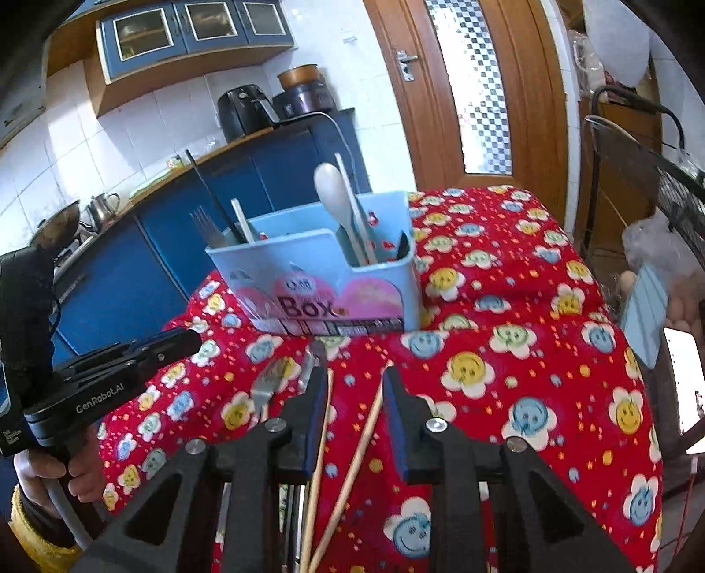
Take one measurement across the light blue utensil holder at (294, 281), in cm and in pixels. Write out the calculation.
Physical size ≈ 12.5 cm
Edges: (305, 205), (322, 335)
Size in the image = √((322 - 305)² + (335 - 205)²) = 131 px
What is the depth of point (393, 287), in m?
0.206
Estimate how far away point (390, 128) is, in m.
1.227
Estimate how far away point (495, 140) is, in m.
1.002
